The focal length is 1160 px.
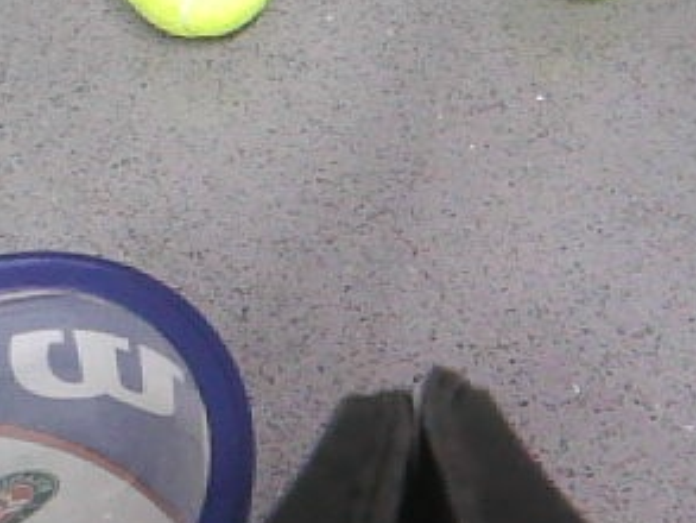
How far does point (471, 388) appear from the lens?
0.119 m

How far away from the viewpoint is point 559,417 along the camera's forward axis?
43.4cm

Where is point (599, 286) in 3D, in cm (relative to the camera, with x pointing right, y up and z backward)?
(10.1, -1.0, -46.2)

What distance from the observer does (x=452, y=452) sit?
104 mm

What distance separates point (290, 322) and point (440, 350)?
0.058 m

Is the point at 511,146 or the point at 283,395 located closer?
the point at 283,395

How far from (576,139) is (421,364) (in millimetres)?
129

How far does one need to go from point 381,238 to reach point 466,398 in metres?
0.350

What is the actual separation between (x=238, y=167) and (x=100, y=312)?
269 mm

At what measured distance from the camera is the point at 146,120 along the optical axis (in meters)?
0.484

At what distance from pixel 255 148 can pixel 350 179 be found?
0.136 ft

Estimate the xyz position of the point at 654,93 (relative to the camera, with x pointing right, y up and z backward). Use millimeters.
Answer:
(137, 75, -513)

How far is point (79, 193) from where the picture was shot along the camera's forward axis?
0.465m

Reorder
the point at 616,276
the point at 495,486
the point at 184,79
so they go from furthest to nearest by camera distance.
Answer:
1. the point at 184,79
2. the point at 616,276
3. the point at 495,486

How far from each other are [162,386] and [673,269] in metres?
0.305

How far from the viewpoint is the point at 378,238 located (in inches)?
18.32

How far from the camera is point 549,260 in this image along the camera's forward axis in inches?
18.36

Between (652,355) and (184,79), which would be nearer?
(652,355)

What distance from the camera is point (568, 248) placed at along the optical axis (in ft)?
1.540

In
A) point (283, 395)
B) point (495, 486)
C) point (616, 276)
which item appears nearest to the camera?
point (495, 486)

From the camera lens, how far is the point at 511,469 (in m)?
0.100

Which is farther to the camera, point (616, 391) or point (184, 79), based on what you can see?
point (184, 79)

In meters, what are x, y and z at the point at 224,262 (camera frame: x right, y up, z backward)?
(-0.048, 0.000, -0.455)
